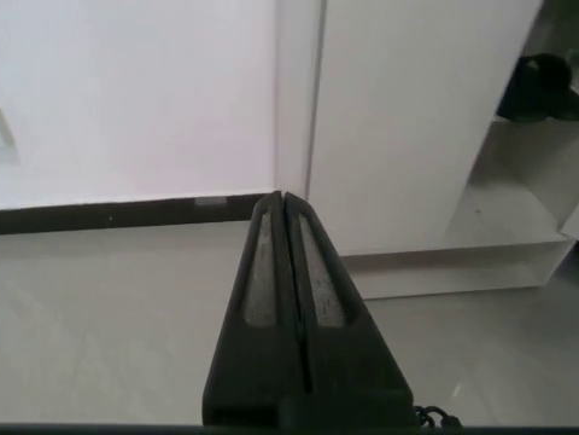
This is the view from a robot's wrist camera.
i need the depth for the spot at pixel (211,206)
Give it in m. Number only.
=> 0.730
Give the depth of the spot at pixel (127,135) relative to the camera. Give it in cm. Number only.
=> 62.5
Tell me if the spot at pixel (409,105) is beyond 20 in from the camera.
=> No
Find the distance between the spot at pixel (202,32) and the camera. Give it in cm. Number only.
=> 55.8
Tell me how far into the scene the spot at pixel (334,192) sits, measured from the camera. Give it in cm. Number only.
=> 49.6
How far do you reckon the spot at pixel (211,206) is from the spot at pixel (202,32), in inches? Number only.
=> 11.8
